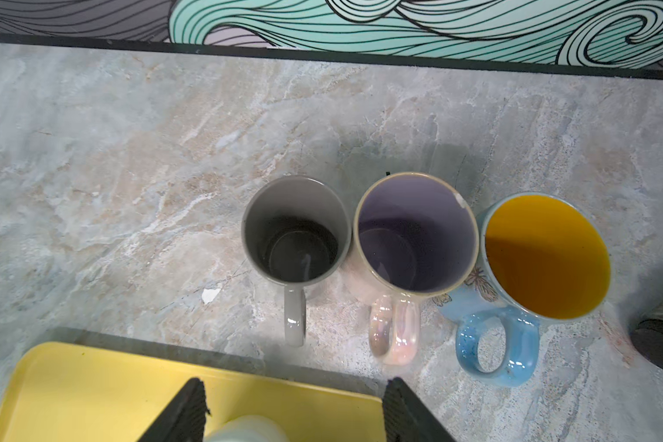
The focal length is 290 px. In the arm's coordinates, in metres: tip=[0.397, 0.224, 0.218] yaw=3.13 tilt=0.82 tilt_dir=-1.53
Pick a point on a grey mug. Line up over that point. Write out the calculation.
Grey mug: pixel (308, 202)
Going straight down, the gripper lands at: (301, 358)
Error right in the image ≈ 0.010 m
Error up in the image ≈ 0.122 m
Image right, in the arm's axes = (cos(yaw), sin(yaw)) = (cos(3.13), sin(3.13)) = (-1.000, 0.012)
Image up, in the arm's axes = (-sin(yaw), cos(yaw)) = (-0.012, -1.000)
Move = error right × image right + error up × image up = 0.010 × (-1.000, 0.012) + 0.122 × (-0.012, -1.000) = (-0.011, -0.122) m
New position = tip + move = (0.397, 0.224) + (-0.011, -0.122) = (0.386, 0.102) m
Length of the move = √((-0.011)² + (-0.122)²) = 0.122 m
Lined up to begin with (within 0.02 m)? 0.122 ≥ 0.02, so no
